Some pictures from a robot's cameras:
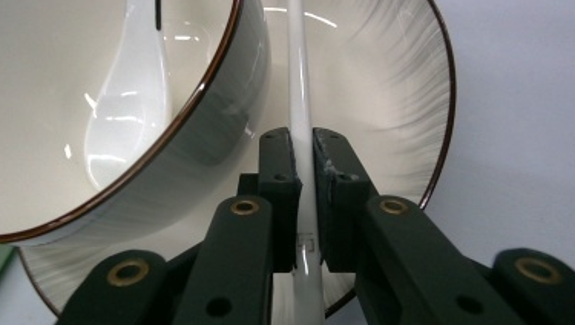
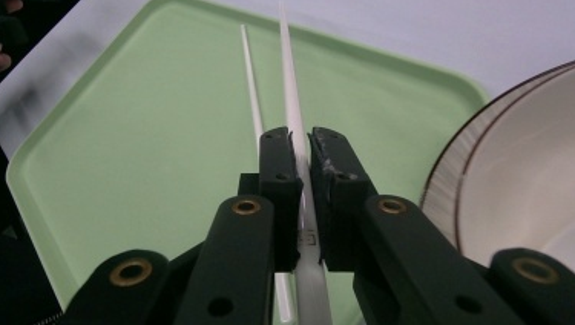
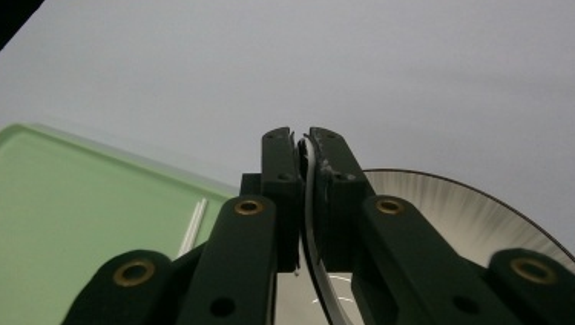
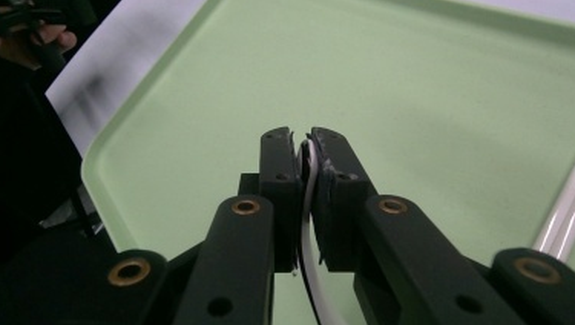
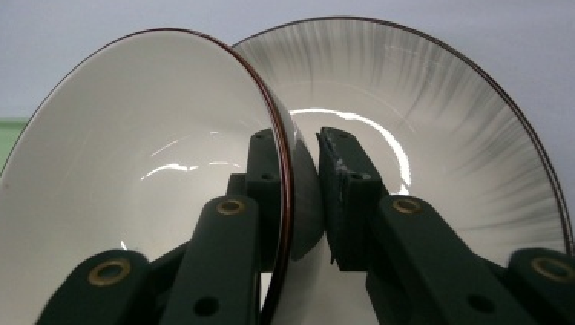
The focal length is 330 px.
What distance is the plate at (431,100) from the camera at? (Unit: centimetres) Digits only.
12.1

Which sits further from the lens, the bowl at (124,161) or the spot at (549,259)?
bowl at (124,161)

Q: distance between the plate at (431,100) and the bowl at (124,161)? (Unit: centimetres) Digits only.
14.9

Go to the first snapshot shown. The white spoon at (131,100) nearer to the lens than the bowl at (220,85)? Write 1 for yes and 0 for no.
0

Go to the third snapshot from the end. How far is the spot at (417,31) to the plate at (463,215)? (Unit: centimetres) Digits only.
15.6

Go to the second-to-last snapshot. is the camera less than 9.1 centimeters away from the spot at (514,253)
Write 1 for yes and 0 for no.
1

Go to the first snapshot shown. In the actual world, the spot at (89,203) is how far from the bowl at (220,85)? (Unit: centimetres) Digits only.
3.8

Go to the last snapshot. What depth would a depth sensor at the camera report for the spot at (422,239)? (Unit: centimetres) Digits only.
6.4

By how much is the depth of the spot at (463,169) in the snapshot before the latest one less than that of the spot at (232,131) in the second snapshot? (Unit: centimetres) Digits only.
8.3

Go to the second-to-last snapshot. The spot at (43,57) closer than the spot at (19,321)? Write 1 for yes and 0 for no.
0

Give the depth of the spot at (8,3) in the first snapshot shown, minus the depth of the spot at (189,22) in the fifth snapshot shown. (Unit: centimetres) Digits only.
-12.1

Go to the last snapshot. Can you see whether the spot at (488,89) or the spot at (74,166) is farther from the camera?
spot at (74,166)

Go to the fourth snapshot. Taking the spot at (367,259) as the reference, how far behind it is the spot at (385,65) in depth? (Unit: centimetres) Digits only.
13.5

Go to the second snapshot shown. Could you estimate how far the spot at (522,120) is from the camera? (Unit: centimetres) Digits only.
10.9

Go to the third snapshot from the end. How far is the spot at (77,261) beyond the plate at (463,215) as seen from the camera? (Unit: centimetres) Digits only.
9.4

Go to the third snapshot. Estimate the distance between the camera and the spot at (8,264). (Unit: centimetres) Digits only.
28.7

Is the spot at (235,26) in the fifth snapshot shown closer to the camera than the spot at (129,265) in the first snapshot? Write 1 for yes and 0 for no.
0

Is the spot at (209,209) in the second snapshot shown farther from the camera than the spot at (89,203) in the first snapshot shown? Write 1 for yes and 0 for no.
1

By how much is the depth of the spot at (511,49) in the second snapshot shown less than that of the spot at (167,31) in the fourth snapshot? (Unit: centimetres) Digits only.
17.7

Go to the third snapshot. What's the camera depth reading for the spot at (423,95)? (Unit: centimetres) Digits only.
22.9

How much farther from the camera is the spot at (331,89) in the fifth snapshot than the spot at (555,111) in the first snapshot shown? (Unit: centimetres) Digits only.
3.1

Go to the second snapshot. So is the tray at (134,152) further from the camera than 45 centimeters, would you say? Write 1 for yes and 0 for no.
0

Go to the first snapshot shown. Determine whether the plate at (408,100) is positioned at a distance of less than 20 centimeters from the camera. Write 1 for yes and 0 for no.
1

